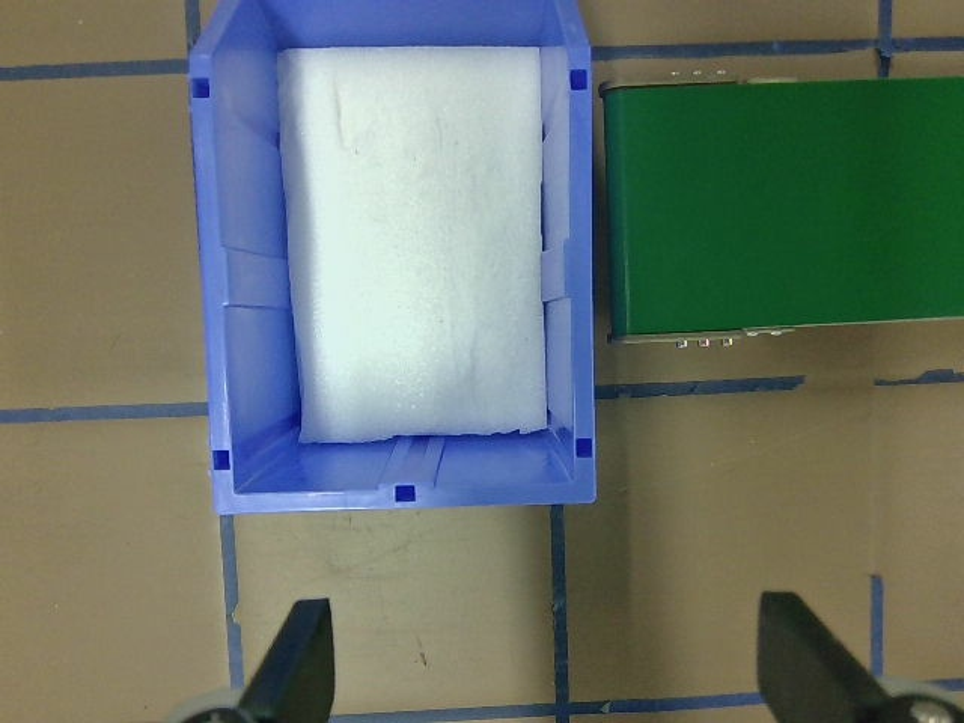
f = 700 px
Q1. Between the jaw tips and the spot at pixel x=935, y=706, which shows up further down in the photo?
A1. the spot at pixel x=935, y=706

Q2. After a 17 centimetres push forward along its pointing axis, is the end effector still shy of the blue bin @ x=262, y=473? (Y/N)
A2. Y

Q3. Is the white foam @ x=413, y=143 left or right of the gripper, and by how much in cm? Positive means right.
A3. -6.3

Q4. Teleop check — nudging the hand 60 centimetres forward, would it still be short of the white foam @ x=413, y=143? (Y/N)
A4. N

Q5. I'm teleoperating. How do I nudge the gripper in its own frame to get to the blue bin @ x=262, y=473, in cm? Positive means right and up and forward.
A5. -14.3, -3.3, 23.8

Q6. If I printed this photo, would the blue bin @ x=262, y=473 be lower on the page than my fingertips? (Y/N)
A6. N

